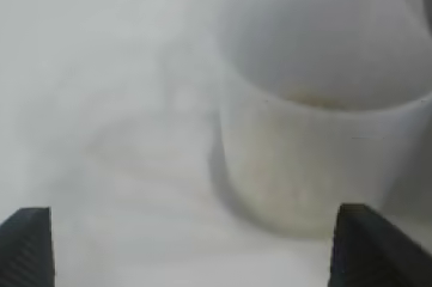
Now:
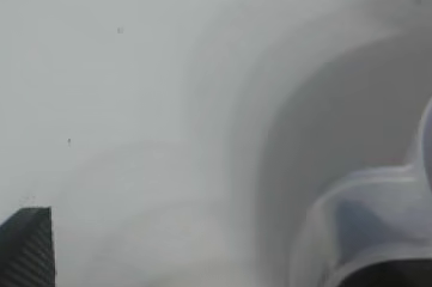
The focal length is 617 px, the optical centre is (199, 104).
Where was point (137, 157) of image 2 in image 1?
[145, 67]
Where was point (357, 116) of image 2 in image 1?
[314, 33]
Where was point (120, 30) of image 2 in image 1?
out of view
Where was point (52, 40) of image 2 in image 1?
out of view
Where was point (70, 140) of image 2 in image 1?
[99, 58]
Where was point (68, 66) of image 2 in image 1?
[102, 9]
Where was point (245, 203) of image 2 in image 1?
[219, 94]
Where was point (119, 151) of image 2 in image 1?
[133, 63]
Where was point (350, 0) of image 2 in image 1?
out of view
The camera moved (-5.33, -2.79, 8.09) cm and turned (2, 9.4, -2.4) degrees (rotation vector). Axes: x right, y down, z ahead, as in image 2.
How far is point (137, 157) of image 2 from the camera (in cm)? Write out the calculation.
Match in image 1: (145, 67)
Lens distortion: small
Without the rotation = (145, 67) rotated by (-2, -9.4, 2.4) degrees = (42, 83)
Disparity in x = 42 - 137 = -95 px
Pixels from centre = 42 - 199 = -157 px
Depth = (focal length · move right - pixels from centre · move ahead) / disparity = (617 · (-5.33) - (-157) · 8.09) / (-95) = (-3288.61 - (-1270.13)) / (-95) = -2018.48 / (-95) = 21.2 cm
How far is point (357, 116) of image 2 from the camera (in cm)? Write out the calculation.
Match in image 1: (314, 33)
Lens distortion: small
Without the rotation = (314, 33) rotated by (-2, -9.4, 2.4) degrees = (214, 58)
Disparity in x = 214 - 357 = -143 px
Pixels from centre = 214 - 199 = 15 px
Depth = (focal length · move right - pixels from centre · move ahead) / disparity = (617 · (-5.33) - 15 · 8.09) / (-143) = (-3288.61 - 121.35) / (-143) = -3409.96 / (-143) = 23.8 cm
